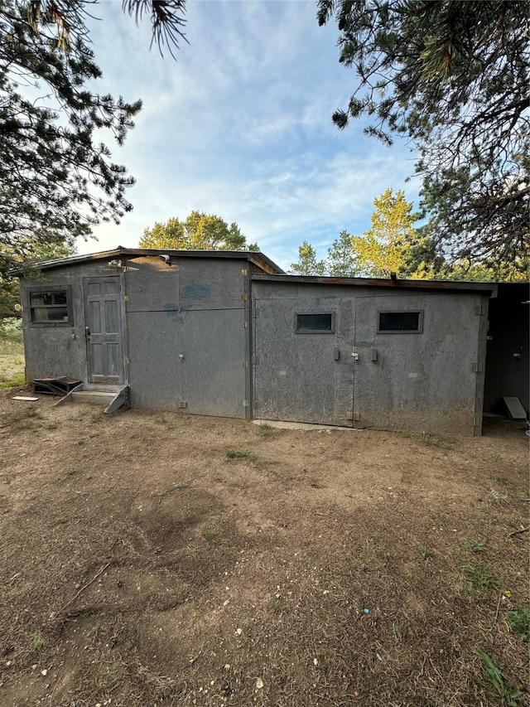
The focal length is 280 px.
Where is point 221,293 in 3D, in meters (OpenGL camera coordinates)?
(-0.81, 1.11, -5.21)

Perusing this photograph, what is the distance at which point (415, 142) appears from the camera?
4016mm

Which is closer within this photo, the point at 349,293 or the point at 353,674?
the point at 353,674

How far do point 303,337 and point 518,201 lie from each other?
4.01m

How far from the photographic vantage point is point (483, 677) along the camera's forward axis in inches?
46.4

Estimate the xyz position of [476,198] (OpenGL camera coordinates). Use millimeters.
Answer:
(3575, 2617, -4727)

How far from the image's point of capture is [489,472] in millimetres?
3133

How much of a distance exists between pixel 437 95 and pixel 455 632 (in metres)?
4.49

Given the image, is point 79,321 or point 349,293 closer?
point 349,293

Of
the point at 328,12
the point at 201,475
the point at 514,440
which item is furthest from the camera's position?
the point at 514,440

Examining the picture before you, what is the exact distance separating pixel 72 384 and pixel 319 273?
2056 cm

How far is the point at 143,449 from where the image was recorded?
3791 mm

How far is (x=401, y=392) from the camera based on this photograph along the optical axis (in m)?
4.49

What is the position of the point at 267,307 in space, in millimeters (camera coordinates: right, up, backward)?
(37, 832, -5016)

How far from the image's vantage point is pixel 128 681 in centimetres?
120

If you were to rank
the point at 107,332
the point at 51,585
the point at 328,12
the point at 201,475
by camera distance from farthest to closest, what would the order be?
the point at 107,332, the point at 201,475, the point at 328,12, the point at 51,585

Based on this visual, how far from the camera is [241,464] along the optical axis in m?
3.36

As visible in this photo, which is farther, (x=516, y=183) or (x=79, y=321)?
(x=79, y=321)

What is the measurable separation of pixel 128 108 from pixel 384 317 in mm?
4357

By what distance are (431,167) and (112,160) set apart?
4777mm

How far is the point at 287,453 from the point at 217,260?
141 inches

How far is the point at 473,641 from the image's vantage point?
133cm

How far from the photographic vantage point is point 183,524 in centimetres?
227
